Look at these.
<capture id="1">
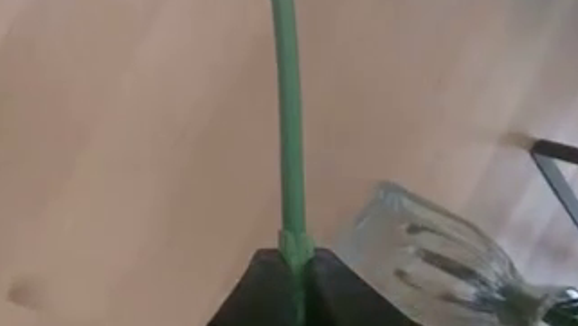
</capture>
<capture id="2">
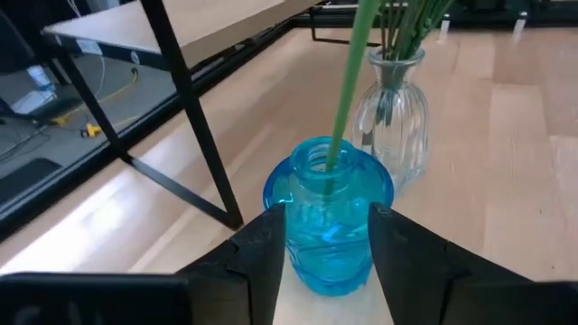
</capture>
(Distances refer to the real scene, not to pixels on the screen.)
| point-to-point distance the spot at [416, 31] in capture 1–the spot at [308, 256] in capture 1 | 248 mm |
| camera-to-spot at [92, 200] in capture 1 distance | 235 mm |
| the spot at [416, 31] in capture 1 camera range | 324 mm |
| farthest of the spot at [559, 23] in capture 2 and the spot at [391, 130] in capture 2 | the spot at [559, 23] in capture 2 |
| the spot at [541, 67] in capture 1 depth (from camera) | 399 mm |
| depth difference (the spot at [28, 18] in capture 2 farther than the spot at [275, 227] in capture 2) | 2950 mm |
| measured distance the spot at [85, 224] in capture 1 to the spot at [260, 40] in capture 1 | 112 mm |
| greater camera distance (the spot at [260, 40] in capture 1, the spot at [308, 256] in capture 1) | the spot at [260, 40] in capture 1 |
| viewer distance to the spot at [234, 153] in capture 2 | 329 mm |
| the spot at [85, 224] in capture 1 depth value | 235 mm |
